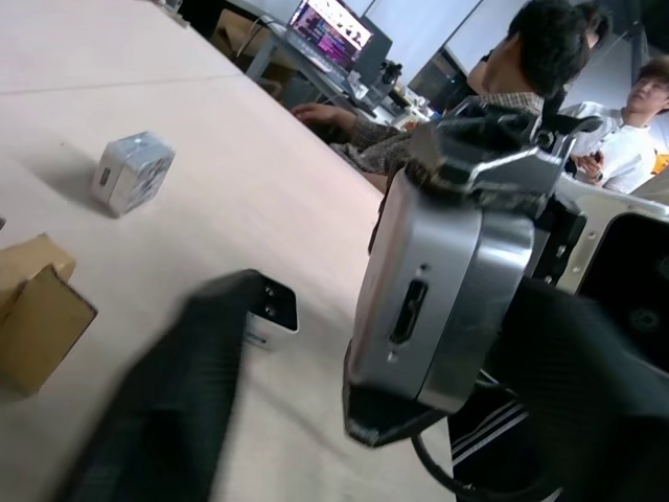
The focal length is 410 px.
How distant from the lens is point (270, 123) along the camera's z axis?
1.806 feet

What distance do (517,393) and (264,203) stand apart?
318 millimetres

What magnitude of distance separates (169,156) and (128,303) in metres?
0.097

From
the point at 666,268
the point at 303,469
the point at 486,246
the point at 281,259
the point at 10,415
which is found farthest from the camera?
the point at 281,259

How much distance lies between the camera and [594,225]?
123 millimetres

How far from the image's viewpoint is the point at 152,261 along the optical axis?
236mm

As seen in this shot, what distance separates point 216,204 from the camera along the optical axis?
12.66 inches

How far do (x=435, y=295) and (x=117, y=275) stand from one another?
0.617 feet

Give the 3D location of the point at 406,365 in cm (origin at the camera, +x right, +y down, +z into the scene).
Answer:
(1.5, 2.3, 8.4)

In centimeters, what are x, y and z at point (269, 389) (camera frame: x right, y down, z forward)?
(-3.6, 7.5, 22.6)

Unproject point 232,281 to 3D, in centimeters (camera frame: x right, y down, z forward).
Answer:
(-2.1, 0.6, 8.6)

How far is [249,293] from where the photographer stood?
85mm

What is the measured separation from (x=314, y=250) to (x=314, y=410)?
166 mm

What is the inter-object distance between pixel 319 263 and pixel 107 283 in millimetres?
188

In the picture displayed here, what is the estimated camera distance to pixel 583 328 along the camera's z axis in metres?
0.072

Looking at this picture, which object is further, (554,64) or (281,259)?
(554,64)

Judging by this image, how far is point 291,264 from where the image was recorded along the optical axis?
13.06 inches

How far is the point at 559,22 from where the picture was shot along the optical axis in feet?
2.906

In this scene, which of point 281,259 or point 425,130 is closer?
point 425,130

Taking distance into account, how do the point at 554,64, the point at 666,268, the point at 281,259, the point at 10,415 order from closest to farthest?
the point at 666,268, the point at 10,415, the point at 281,259, the point at 554,64

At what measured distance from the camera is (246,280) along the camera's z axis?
0.289ft

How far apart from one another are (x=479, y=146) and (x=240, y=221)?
25.5 cm

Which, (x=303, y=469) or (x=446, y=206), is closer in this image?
(x=446, y=206)
